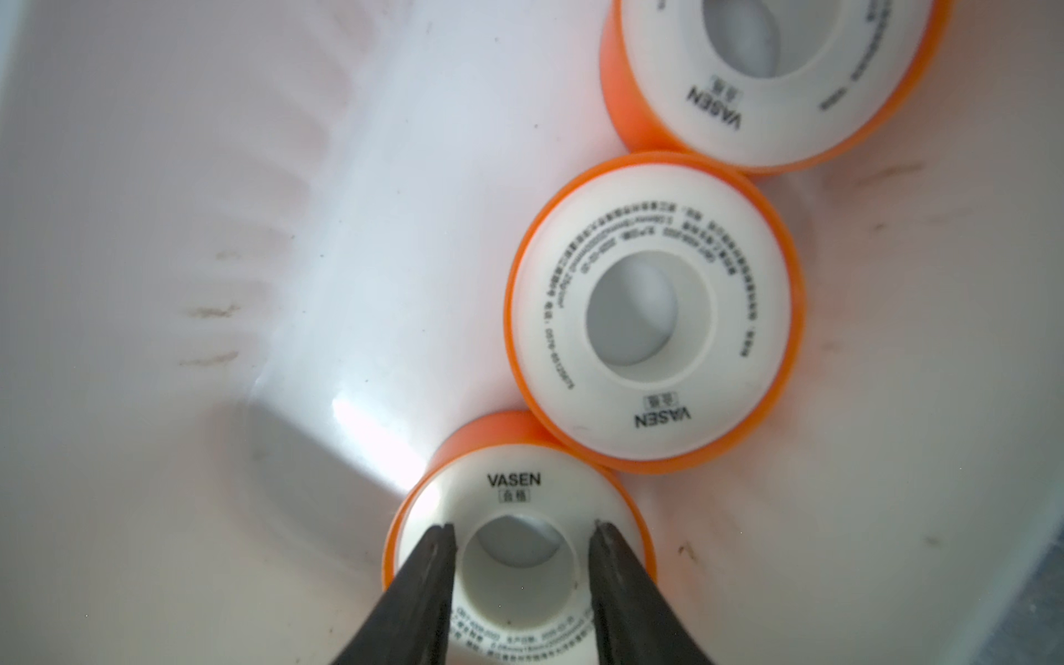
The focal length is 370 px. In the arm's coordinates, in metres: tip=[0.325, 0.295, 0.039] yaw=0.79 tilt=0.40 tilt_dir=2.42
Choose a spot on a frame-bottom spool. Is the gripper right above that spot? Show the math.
Frame-bottom spool: at (518, 460)
Spot straight below the gripper: (524, 490)
Error right in the picture ≈ -0.001 m
Error up in the picture ≈ 0.020 m
Picture right, in the arm's axes = (cos(yaw), sin(yaw)) = (cos(0.79), sin(0.79)) = (0.704, 0.710)
Picture up, in the arm's axes = (-sin(yaw), cos(yaw)) = (-0.710, 0.704)
Move = error right · picture right + error up · picture up = -0.001 · (0.704, 0.710) + 0.020 · (-0.710, 0.704) = (-0.015, 0.013) m
Goal = tip + move = (0.325, 0.295) + (-0.015, 0.013) = (0.310, 0.308) m
Distance to move = √((-0.015)² + 0.013²) = 0.01985 m
Lined up (within 0.02 m)? 0.01985 < 0.02, so yes
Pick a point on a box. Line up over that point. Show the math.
Box: at (172, 230)
Spot straight below the gripper: (524, 490)
Error right in the picture ≈ -0.084 m
Error up in the picture ≈ 0.072 m
Picture right, in the arm's axes = (cos(yaw), sin(yaw)) = (cos(0.79), sin(0.79)) = (0.704, 0.710)
Picture up, in the arm's axes = (-sin(yaw), cos(yaw)) = (-0.710, 0.704)
Move = error right · picture right + error up · picture up = -0.084 · (0.704, 0.710) + 0.072 · (-0.710, 0.704) = (-0.110, -0.009) m
Goal = tip + move = (0.325, 0.295) + (-0.110, -0.009) = (0.215, 0.286) m
Distance to move = √((-0.110)² + (-0.009)²) = 0.110 m
Lined up before the move (within 0.02 m)? 0.110 ≥ 0.02, so no
